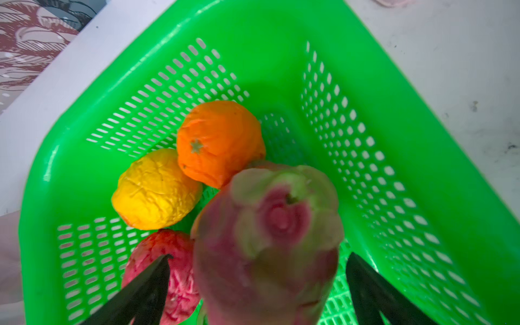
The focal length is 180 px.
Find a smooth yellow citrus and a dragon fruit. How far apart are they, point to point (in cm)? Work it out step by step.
Smooth yellow citrus: at (156, 195), depth ≈ 14.5 cm
Dragon fruit: at (248, 248), depth ≈ 7.7 cm
Difference across the image ≈ 7.8 cm
Depth difference = 14.5 − 7.7 = 6.8 cm
Distance = √(difference across the image² + depth difference²) = √(7.8² + 6.8²) = 10.3 cm
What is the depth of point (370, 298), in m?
0.076
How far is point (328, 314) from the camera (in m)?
0.151
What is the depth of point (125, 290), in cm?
6.8
